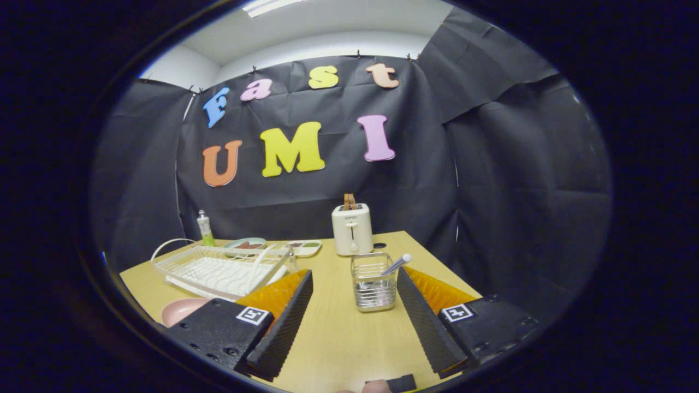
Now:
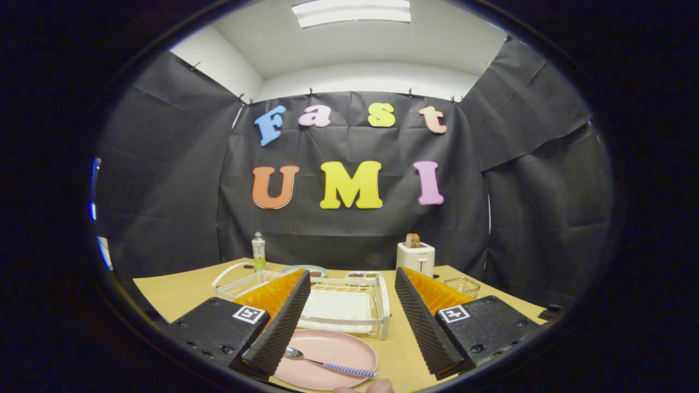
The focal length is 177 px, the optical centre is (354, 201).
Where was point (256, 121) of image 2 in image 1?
[205, 106]
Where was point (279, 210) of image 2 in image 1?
[227, 186]
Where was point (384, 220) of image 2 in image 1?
[329, 182]
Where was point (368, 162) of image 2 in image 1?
[307, 124]
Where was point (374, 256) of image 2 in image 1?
[321, 222]
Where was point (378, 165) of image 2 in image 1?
[317, 124]
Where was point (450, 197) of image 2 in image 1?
[405, 152]
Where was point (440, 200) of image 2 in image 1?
[390, 155]
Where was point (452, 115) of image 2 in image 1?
[406, 71]
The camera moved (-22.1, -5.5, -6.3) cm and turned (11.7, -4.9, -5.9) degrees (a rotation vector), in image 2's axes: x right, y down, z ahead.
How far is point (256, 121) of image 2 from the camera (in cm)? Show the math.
In image 1: (205, 106)
Lens distortion: too large to triangulate
Depth ≈ 105.1 cm
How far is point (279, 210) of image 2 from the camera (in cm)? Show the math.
In image 1: (227, 186)
Lens distortion: too large to triangulate
Depth ≈ 95.9 cm
